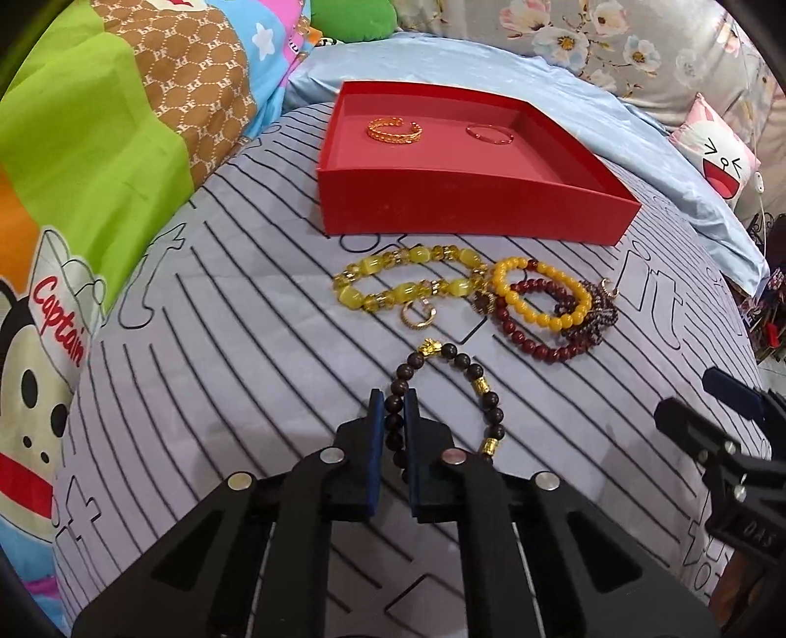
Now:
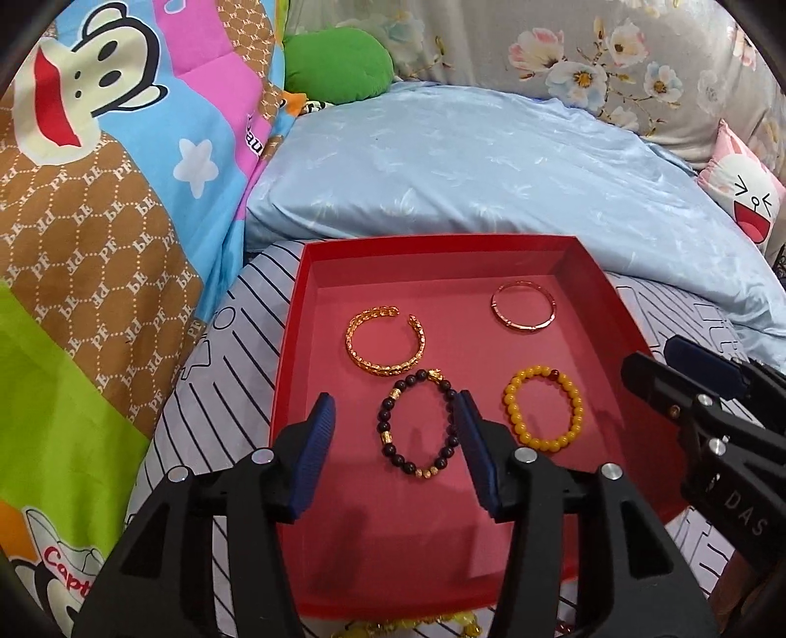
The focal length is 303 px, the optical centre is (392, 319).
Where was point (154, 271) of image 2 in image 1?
[235, 83]
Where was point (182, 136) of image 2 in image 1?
[258, 21]
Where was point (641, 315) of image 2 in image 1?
hidden
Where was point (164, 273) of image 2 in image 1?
[239, 88]
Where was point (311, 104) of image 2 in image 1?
[325, 40]
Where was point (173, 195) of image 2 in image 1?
[250, 50]
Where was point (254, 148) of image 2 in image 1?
[293, 49]
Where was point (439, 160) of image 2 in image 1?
[432, 69]
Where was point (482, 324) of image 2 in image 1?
[460, 135]
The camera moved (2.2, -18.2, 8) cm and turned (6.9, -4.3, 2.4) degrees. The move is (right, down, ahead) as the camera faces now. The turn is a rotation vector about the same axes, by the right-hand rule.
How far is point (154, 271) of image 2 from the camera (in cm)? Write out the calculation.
Same point in image 1: (235, 83)
Lens distortion: too large to triangulate
Depth ≈ 17.9 cm
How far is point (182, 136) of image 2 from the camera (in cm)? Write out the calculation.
Same point in image 1: (258, 21)
Lens distortion: too large to triangulate
Depth ≈ 19.2 cm
